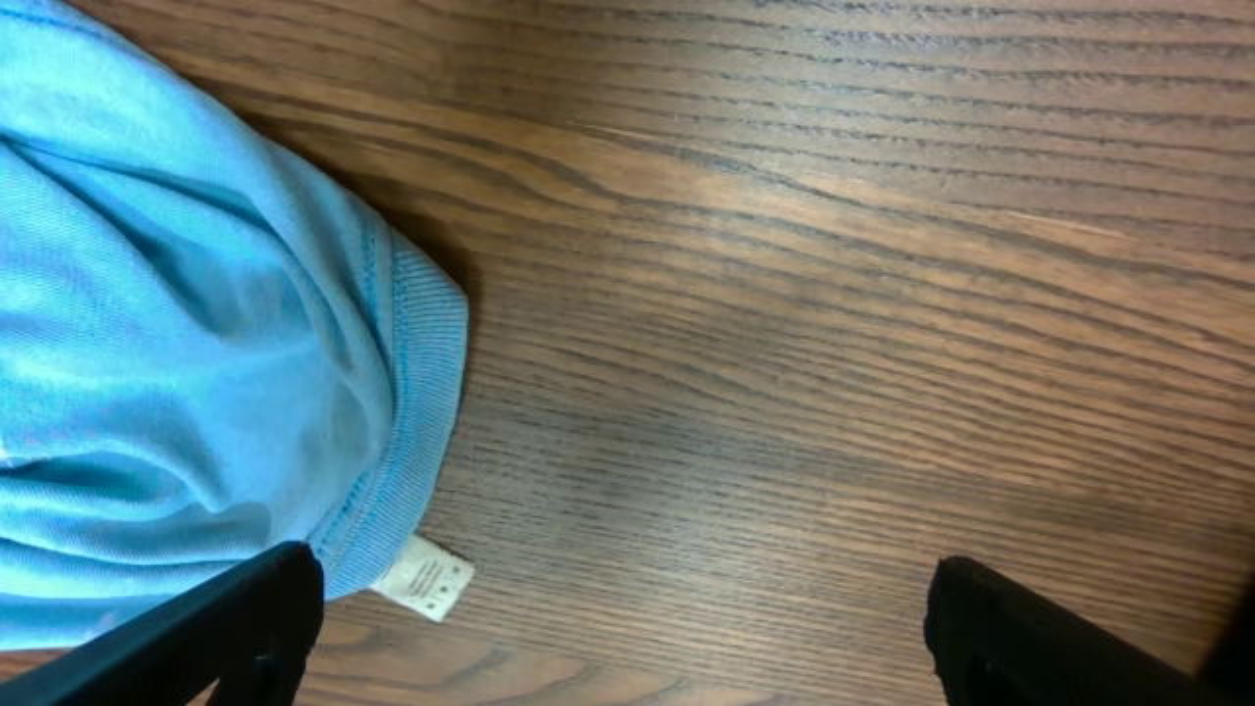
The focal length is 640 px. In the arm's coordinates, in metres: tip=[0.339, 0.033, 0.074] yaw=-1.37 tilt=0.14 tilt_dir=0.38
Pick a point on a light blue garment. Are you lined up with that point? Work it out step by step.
Light blue garment: at (232, 326)
Where the gripper would land: (633, 381)
Error right in the image: about -0.101 m
Error up in the image: about 0.017 m
Image right, in the arm's axes = (cos(yaw), sin(yaw)) = (cos(-1.37), sin(-1.37)) = (0.199, -0.980)
Image up, in the arm's axes = (-sin(yaw), cos(yaw)) = (0.980, 0.199)
Move = error right * image right + error up * image up = -0.101 * (0.199, -0.980) + 0.017 * (0.980, 0.199) = (-0.003, 0.102) m
Target = tip + move = (0.339, 0.033) + (-0.003, 0.102) = (0.336, 0.135) m
Distance to move = sqrt((-0.003)^2 + 0.102^2) = 0.102 m
Lined up (within 0.02 m)? 0.102 >= 0.02, so no
